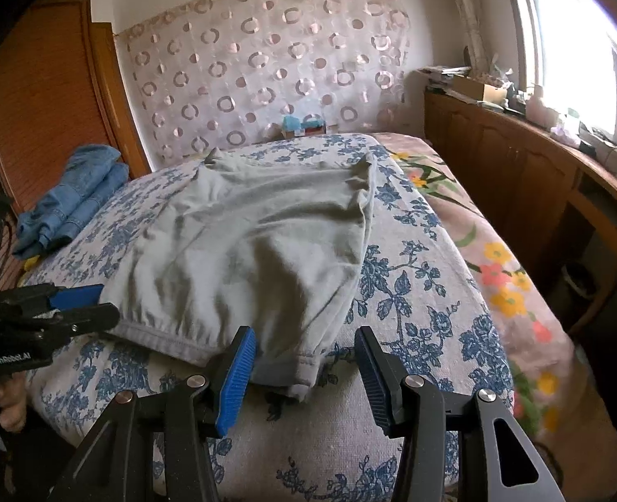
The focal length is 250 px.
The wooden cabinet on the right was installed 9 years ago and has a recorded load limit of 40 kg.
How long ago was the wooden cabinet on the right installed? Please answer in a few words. 9 years ago
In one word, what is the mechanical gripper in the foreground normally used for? Grasping
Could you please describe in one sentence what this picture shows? A greyish-green piece of fabric lies on a surface covered with a floral cloth, with black and blue grippers in the foreground and wooden furniture in the background.
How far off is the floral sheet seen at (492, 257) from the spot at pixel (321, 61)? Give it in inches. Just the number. 68.7
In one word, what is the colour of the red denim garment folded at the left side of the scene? Blue
